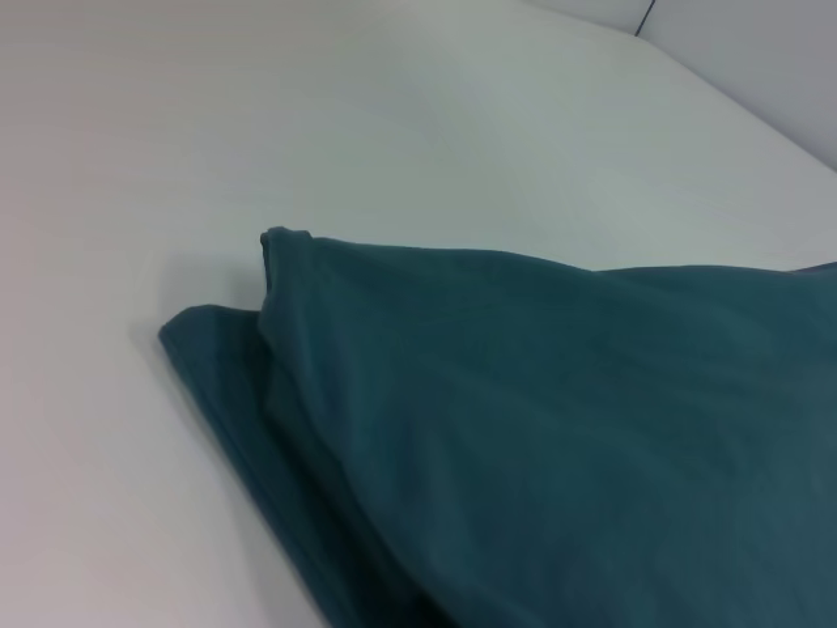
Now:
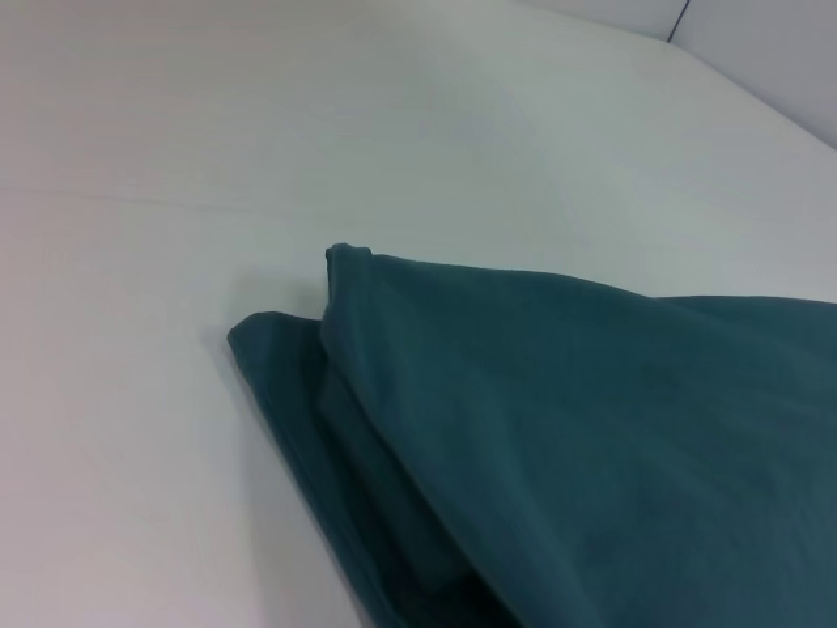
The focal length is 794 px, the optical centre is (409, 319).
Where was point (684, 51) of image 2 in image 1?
[652, 45]
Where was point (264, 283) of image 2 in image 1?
[204, 274]
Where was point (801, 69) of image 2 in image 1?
[768, 63]
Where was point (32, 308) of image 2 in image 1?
out of view
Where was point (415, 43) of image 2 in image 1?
[377, 31]
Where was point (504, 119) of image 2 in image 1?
[467, 109]
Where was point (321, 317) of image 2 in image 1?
[260, 307]
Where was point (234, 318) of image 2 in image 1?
[167, 313]
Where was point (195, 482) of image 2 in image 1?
[114, 491]
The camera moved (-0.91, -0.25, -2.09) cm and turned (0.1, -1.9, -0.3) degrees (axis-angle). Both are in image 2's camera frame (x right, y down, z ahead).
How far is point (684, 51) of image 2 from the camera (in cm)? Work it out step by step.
In image 1: (652, 45)
Lens distortion: small
Corrected for the turn = (652, 45) rotated by (-0.1, 1.9, 0.3) degrees = (682, 45)
Parallax in y = 45 - 51 = -6 px, too small to triangulate
Estimated depth ≈ 117.8 cm
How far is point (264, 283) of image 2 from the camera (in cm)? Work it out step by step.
In image 1: (204, 274)
Lens distortion: small
Corrected for the turn = (204, 274) rotated by (-0.1, 1.9, 0.3) degrees = (232, 275)
Parallax in x = 232 - 264 = -32 px
Pixels from centre = 232 - 409 = -177 px
Depth = (focal length × move right - pixels from centre × move ahead) / parallax = (794 × (-0.91) - (-177) × (-2.09)) / (-32) = (-722.54 - 369.93) / (-32) = -1092.47 / (-32) = 34.1 cm
